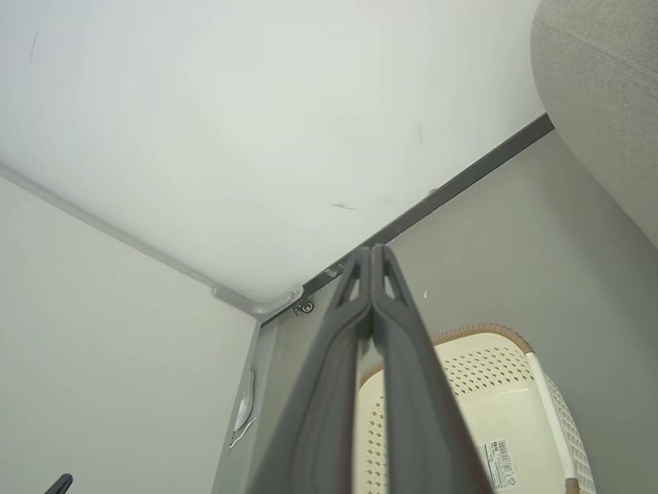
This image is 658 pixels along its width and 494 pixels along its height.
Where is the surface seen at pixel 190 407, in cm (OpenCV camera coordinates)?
(-33.0, 38.3, 83.4)

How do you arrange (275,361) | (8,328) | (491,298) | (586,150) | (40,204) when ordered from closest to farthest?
(586,150), (491,298), (8,328), (40,204), (275,361)

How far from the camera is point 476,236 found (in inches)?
26.74

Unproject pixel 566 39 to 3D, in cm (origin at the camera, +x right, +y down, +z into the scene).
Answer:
(22.6, -19.8, 29.9)

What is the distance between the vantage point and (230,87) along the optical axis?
663 mm

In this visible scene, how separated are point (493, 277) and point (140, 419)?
31.12 inches

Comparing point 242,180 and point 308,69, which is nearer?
point 308,69

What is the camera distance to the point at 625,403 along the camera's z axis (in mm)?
367

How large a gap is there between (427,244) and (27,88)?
893 millimetres

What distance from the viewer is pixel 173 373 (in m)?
0.849

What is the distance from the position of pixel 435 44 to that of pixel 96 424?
0.978m

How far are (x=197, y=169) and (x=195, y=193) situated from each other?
0.074 metres

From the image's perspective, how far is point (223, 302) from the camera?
1.039m

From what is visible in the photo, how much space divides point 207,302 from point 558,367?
87.1cm

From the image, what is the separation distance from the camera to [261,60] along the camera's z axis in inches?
24.67

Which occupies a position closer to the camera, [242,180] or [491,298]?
[491,298]

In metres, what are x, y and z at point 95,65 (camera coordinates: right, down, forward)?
(-0.437, -0.341, 0.651)

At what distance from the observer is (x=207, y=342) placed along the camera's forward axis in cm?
94.6

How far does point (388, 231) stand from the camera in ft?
2.910

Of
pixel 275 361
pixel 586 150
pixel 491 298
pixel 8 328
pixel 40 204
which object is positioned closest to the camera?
pixel 586 150

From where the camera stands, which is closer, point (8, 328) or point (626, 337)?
point (626, 337)

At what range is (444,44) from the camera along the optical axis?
0.580 metres

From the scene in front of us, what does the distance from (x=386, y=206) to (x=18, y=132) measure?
83.2cm
